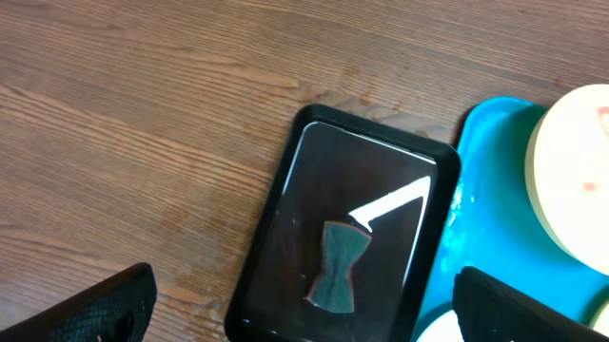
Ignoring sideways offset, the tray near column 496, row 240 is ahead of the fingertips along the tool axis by 21.1 centimeters.
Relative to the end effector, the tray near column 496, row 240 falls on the right.
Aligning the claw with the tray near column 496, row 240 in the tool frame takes 21.8 centimeters right and 15.4 centimeters down.
